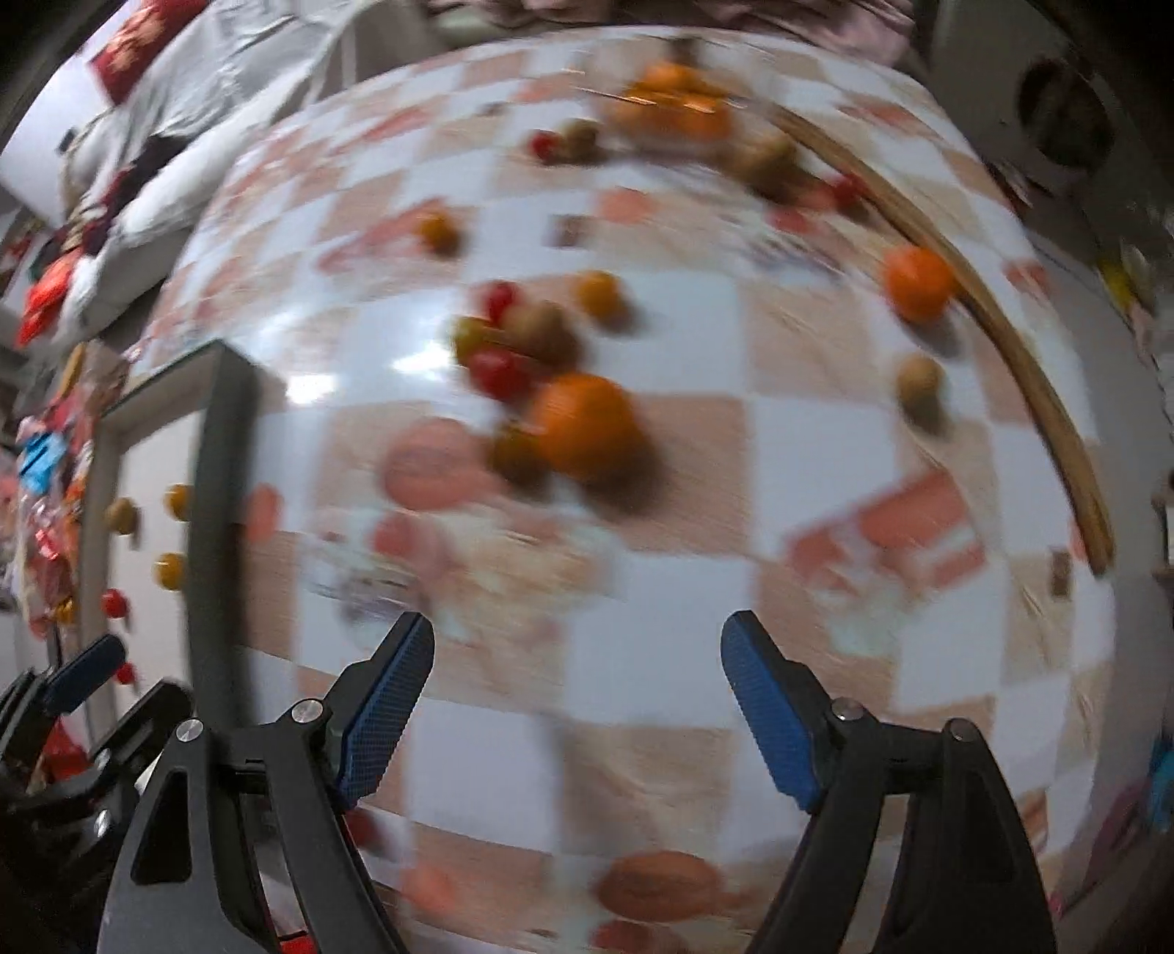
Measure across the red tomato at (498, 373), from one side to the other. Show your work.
Actual size ≈ 1.9 cm
Edge pixels: (488, 395), (510, 351)
Size in the image = √((510 − 488)² + (395 − 351)²) = 49 px
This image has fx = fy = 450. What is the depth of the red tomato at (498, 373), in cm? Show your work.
Depth = focal length × actual size / size in the image = 450 × 1.9 / 49 = 17.4 cm
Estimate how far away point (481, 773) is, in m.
0.156
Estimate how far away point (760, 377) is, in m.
0.171
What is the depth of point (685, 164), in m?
0.202
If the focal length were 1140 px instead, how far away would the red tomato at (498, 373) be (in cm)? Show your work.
Depth = focal length × actual size / size in the image = 1140 × 1.9 / 49 = 44.2 cm
